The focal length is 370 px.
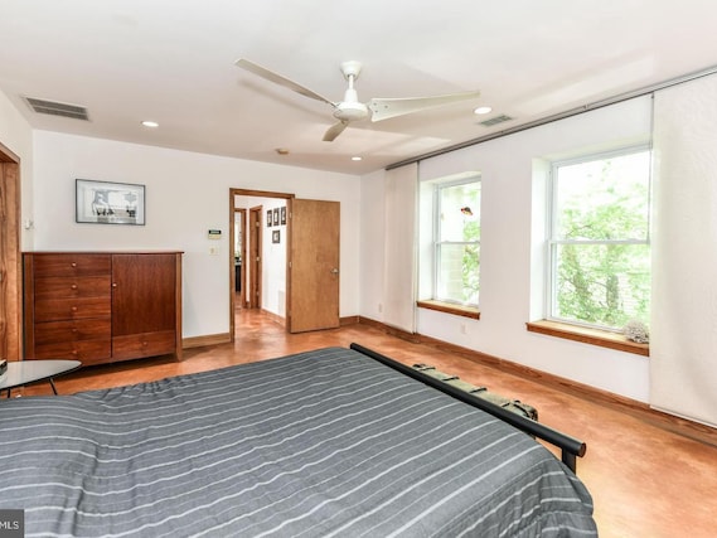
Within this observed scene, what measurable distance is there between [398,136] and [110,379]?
3.75 metres

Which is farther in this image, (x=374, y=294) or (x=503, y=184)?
(x=374, y=294)

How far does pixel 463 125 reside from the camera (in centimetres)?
363

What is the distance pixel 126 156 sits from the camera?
412 centimetres

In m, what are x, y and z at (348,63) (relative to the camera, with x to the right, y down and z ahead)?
(-0.07, -1.28, 2.32)

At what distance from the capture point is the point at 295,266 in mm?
5544

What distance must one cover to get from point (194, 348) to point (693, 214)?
4952mm

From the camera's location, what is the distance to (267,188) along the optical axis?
5.15 meters

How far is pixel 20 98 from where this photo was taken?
2850mm

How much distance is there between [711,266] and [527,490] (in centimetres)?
235

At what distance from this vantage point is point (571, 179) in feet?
11.9

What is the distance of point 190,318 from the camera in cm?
461

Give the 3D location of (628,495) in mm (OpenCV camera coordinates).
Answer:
(1417, 1197, 2034)

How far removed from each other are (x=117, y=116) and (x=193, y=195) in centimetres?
138

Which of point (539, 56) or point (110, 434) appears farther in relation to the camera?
point (539, 56)

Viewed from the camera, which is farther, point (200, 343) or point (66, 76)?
point (200, 343)

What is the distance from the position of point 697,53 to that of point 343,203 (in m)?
4.26

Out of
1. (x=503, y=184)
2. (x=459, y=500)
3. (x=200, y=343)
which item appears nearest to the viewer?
(x=459, y=500)

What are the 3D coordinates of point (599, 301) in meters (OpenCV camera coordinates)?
(2.15, 0.29, 3.44)

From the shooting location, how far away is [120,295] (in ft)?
11.7

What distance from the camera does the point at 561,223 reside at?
147 inches

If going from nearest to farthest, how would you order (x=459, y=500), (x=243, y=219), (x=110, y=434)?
1. (x=459, y=500)
2. (x=110, y=434)
3. (x=243, y=219)

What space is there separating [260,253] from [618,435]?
5.87 m
